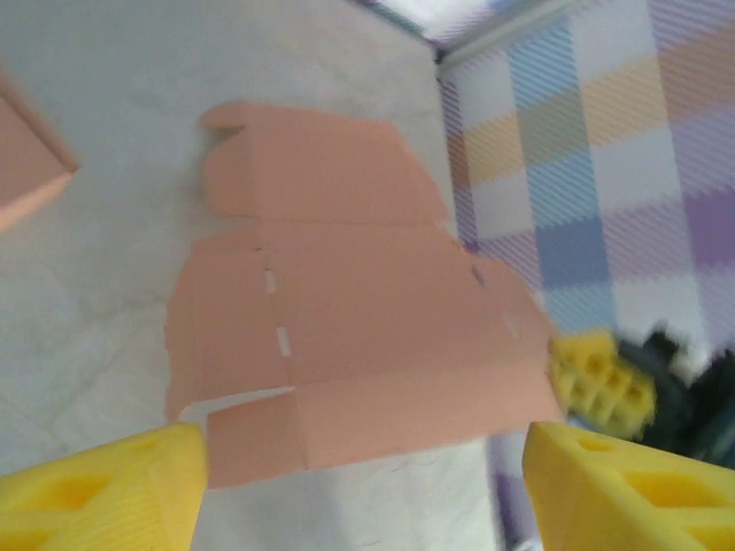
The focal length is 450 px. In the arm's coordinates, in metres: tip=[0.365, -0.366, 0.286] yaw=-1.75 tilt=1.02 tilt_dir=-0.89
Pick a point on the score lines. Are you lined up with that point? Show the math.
Score lines: at (278, 340)
Where the gripper would land if lowered straight down: (41, 411)
Gap right in the image ≈ 0.069 m
Gap up in the image ≈ 0.037 m
Image right, in the arm's axes = (cos(yaw), sin(yaw)) = (cos(-1.75), sin(-1.75)) = (-0.178, -0.984)
Image up, in the arm's axes = (-sin(yaw), cos(yaw)) = (0.984, -0.178)
Move = gap right · image right + gap up · image up = 0.069 · (-0.178, -0.984) + 0.037 · (0.984, -0.178) = (0.024, -0.074) m
Target = tip + move = (0.365, -0.366) + (0.024, -0.074) = (0.389, -0.440) m
Distance to move = √(0.024² + (-0.074)²) = 0.078 m
Lined up (within 0.02 m)? 0.078 ≥ 0.02, so no
